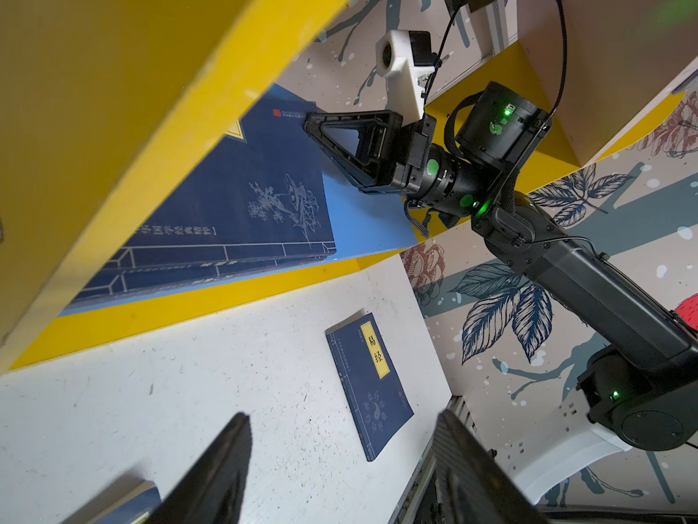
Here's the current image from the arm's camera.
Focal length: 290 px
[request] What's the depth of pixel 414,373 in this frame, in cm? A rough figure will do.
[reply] 66 centimeters
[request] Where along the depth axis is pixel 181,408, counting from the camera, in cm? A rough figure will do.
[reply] 27 centimeters
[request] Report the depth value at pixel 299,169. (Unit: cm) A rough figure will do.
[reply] 25 centimeters
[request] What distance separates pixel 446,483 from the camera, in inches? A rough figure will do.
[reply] 3 inches
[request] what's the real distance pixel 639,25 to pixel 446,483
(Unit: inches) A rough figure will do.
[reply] 10 inches
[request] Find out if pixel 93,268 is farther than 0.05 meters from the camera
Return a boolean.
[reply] true
